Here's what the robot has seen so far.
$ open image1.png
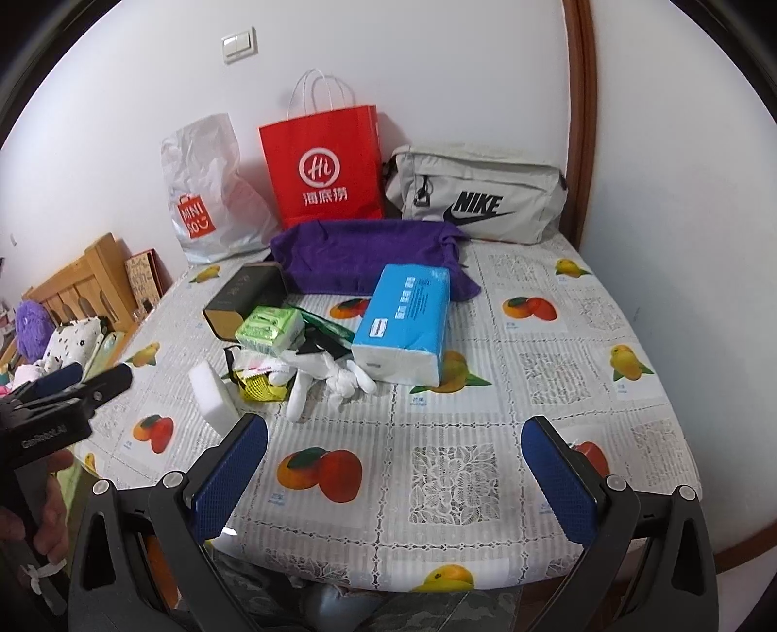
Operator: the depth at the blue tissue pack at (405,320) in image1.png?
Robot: 311 mm from the camera.
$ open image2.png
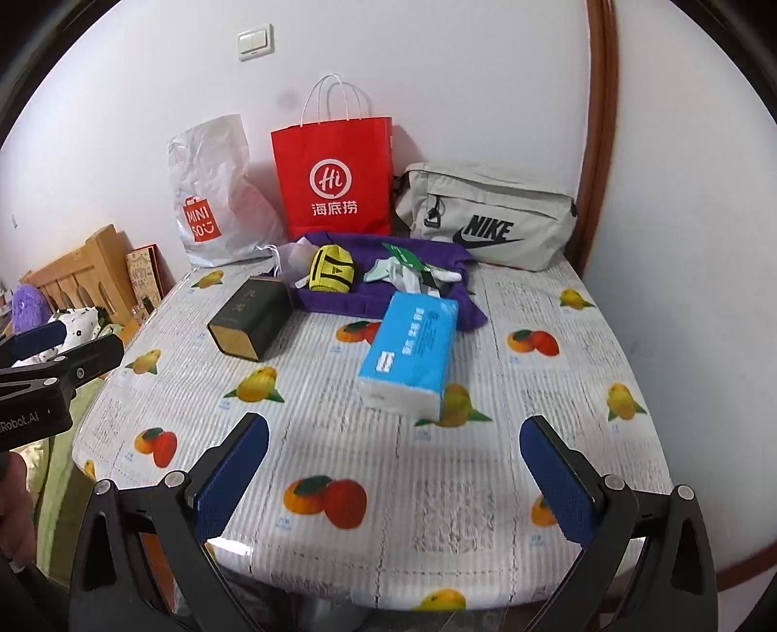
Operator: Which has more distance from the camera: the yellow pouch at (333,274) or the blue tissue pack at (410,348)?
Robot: The yellow pouch is further away.
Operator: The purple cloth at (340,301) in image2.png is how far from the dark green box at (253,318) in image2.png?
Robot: Roughly 134 mm in a straight line.
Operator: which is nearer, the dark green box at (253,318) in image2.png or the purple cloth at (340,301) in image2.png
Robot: the dark green box
